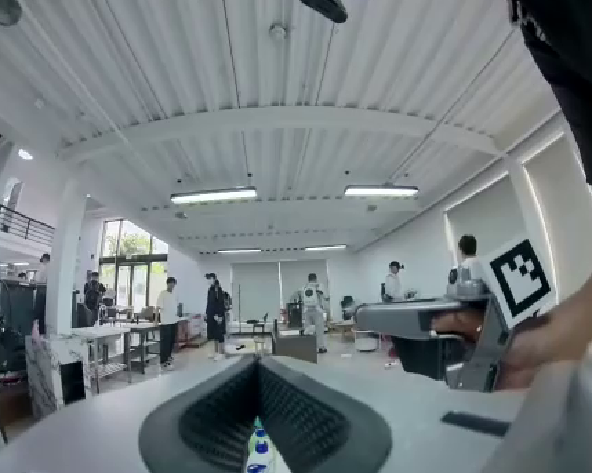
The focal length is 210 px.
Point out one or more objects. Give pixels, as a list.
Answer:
- blue-capped bottle (260,459)

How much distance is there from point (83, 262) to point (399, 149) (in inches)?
311.45

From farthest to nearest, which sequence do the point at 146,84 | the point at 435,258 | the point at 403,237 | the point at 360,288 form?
the point at 360,288
the point at 403,237
the point at 435,258
the point at 146,84

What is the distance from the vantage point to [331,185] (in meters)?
3.39

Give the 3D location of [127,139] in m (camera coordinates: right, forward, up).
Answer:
(-1.588, 1.560, 1.007)

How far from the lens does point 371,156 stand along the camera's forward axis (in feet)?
8.95

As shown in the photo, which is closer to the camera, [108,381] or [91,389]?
[91,389]

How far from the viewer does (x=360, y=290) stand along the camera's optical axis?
5.70 metres

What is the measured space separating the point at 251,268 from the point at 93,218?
5.14 m

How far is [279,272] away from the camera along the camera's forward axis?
5.07 m

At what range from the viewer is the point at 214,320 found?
146.30 inches

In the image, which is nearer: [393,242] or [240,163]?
[240,163]

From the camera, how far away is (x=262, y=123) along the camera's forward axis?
1.78m

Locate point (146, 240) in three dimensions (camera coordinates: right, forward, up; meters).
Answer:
(-3.963, 4.708, -0.033)

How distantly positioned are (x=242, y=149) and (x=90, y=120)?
166.6 centimetres

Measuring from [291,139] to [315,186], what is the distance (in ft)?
3.84

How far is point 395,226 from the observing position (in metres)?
4.97

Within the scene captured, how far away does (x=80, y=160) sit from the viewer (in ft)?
4.92
